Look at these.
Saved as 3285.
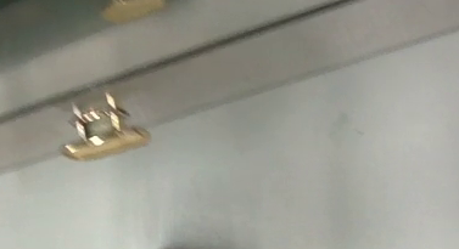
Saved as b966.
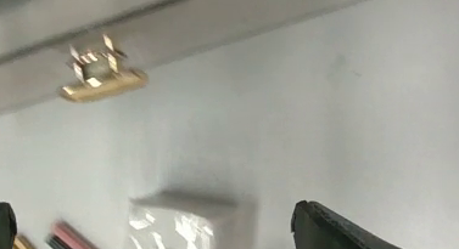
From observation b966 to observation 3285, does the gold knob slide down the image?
yes
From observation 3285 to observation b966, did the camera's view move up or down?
down
